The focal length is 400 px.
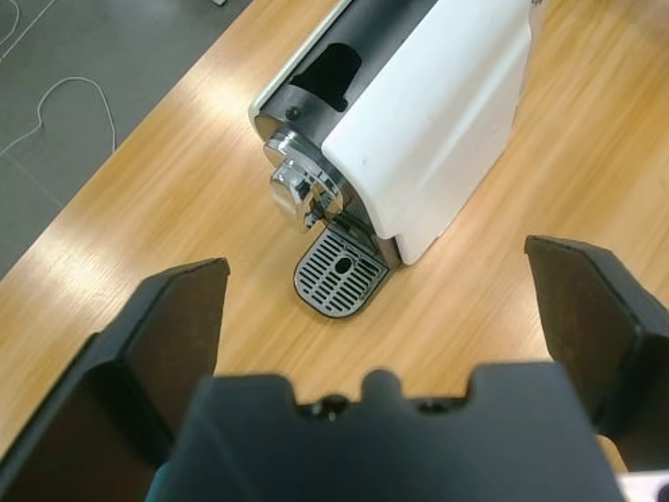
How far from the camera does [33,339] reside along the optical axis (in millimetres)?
501

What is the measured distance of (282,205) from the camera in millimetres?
288

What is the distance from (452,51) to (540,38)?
1.011ft

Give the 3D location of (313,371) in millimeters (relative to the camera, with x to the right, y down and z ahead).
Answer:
(-21, 122, 401)

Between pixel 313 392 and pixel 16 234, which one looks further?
pixel 16 234

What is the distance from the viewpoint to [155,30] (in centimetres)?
184.2

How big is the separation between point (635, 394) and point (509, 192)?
0.376 metres

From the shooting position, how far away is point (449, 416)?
0.049m

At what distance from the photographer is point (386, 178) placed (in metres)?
0.251

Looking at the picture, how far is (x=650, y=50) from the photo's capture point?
42.9 centimetres

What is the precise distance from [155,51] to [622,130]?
1853mm

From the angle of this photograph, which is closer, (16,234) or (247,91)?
(247,91)

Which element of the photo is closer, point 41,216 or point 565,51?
point 565,51

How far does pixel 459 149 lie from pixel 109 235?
0.432 m

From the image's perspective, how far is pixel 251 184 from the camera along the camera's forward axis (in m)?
0.501

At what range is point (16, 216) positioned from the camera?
5.474 feet

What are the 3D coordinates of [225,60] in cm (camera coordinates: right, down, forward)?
(-14.3, -25.3, 57.9)

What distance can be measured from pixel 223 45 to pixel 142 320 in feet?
1.946

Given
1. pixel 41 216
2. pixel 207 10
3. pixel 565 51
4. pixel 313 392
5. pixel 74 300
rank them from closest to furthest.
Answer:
pixel 313 392 → pixel 565 51 → pixel 74 300 → pixel 41 216 → pixel 207 10

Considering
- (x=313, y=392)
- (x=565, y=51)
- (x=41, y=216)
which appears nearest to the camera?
(x=313, y=392)

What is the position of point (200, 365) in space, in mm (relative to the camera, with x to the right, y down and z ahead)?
(-34, 29, 103)

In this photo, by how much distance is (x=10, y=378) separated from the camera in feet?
1.606

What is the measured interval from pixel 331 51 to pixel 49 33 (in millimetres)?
2345
